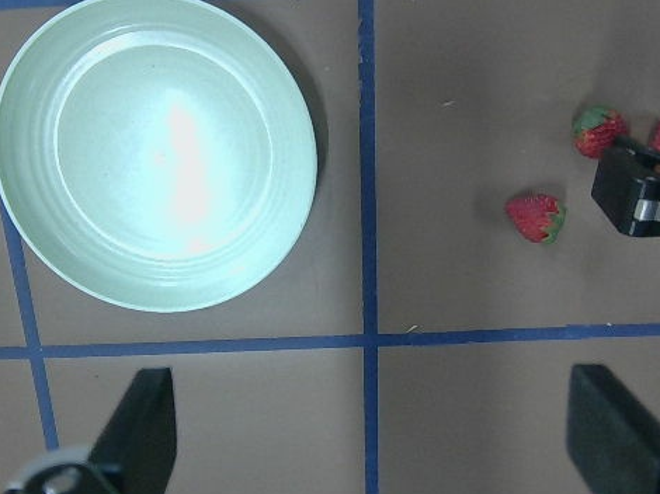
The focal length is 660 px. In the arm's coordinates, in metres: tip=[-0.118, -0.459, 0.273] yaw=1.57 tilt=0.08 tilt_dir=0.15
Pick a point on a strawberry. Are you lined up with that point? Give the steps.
Strawberry: pixel (538, 214)
Spot straight below the gripper: (345, 157)
Error right in the picture: about 0.120 m
Error up in the picture: about -0.033 m
Picture right, in the arm's axes = (cos(yaw), sin(yaw)) = (cos(1.57), sin(1.57)) = (0.001, 1.000)
Picture up, in the arm's axes = (-sin(yaw), cos(yaw)) = (-1.000, 0.001)
Move = error right * picture right + error up * picture up = 0.120 * (0.001, 1.000) + (-0.033) * (-1.000, 0.001) = (0.033, 0.120) m
Target = tip + move = (-0.118, -0.459) + (0.033, 0.120) = (-0.085, -0.339) m
Length of the move = sqrt(0.033^2 + 0.120^2) = 0.124 m
Lined up (within 0.02 m)? 0.124 >= 0.02, so no
